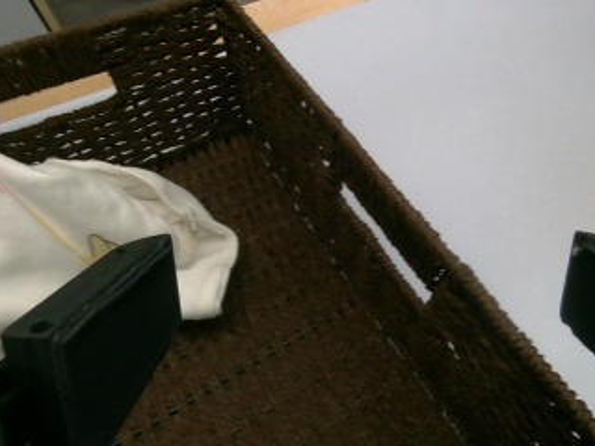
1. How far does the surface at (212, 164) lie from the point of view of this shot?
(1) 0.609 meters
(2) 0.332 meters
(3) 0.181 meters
(2)
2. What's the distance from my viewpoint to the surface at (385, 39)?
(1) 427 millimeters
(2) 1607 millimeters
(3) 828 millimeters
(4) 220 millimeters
(1)
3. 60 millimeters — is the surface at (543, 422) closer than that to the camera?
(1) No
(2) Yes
(1)
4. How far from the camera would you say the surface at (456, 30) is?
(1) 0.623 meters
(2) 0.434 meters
(2)
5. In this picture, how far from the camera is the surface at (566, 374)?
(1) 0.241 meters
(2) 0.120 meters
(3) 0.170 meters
(1)
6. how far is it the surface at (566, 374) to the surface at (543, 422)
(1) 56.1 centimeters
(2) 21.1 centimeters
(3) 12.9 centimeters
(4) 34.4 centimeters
(3)
